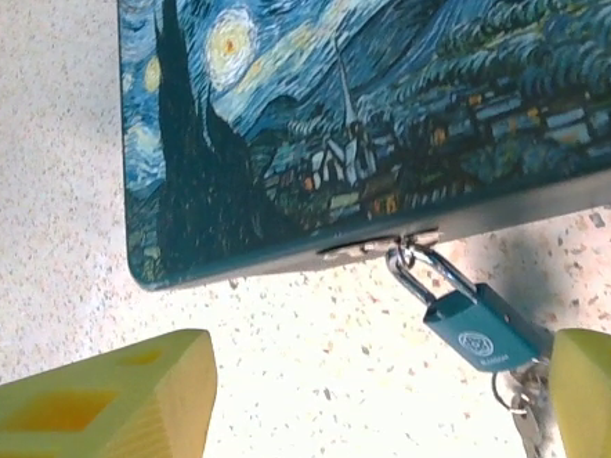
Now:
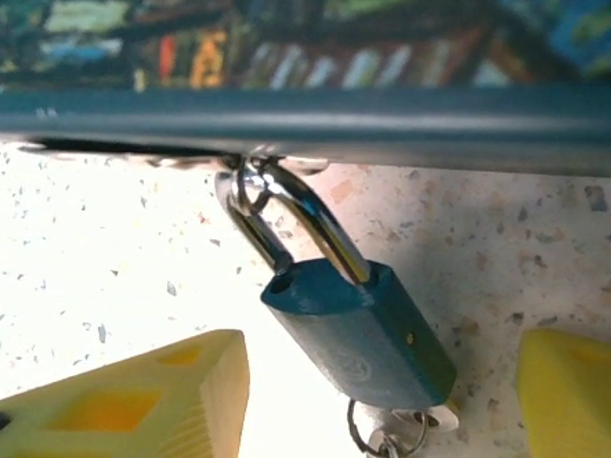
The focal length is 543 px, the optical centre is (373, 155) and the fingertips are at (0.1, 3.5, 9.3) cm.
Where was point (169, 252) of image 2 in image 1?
[359, 327]
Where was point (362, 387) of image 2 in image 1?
[492, 358]
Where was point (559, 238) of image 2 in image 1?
[584, 249]
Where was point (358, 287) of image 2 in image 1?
[471, 297]
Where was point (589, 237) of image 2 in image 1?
[600, 243]
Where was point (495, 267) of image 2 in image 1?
[554, 276]
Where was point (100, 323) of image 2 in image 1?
[324, 387]
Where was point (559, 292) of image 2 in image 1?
[594, 281]
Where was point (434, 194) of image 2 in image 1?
[507, 244]
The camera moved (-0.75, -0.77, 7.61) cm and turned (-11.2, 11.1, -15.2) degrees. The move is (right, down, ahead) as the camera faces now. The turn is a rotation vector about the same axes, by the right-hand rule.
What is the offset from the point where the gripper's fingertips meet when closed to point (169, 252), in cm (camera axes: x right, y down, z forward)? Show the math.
In image 1: (359, 327)
Lens distortion: small
Corrected for the turn = (359, 327) rotated by (11.2, -11.1, 15.2) degrees = (225, 197)
Parallax in x = 225 - 169 = 56 px
Pixels from centre = 225 - 373 = -148 px
Depth = (focal length · move right - pixels from centre · move ahead) / parallax = (543 · (-0.75) - (-148) · 7.61) / 56 = (-407.25 - (-1126.28)) / 56 = 719.03 / 56 = 12.8 cm
Right of the camera = (x - centre x) · depth / focal length = (169 - 373) · 12.8 / 543 = -4.8 cm
Down from the camera = (y - centre y) · depth / focal length = (252 - 155) · 12.8 / 543 = 2.3 cm
From the fingertips = (right, down, depth) - fingertips = (-4.8, 2.3, 12.8) - (0.1, 3.5, 9.3) = (-4.9, -1.2, 3.5) cm
Between the fingers? no
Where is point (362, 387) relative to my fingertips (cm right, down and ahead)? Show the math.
In image 1: (492, 358)
Lens distortion: small
Corrected for the turn = (492, 358) rotated by (11.2, -11.1, 15.2) degrees = (343, 251)
Parallax in y = 251 - 387 = -136 px
Pixels from centre = 251 - 155 = 96 px
Depth = (focal length · move down - pixels from centre · move ahead) / parallax = (543 · (-0.77) - 96 · 7.61) / (-136) = (-418.11 - 730.56) / (-136) = -1148.67 / (-136) = 8.4 cm
Right of the camera = (x - centre x) · depth / focal length = (362 - 373) · 8.4 / 543 = -0.2 cm
Down from the camera = (y - centre y) · depth / focal length = (387 - 155) · 8.4 / 543 = 3.6 cm
From the fingertips = (right, down, depth) - fingertips = (-0.2, 3.6, 8.4) - (0.1, 3.5, 9.3) = (-0.3, 0.1, -0.9) cm
Between the fingers? yes
